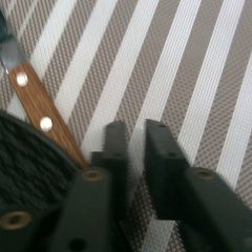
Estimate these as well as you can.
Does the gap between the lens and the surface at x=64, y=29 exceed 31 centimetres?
No
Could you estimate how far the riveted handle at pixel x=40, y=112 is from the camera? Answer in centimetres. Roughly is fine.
11 centimetres
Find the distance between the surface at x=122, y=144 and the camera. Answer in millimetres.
82 millimetres
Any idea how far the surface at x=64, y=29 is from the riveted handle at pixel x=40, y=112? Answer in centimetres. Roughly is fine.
5 centimetres
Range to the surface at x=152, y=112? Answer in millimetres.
122 millimetres
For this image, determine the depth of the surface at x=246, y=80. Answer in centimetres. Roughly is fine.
13 centimetres
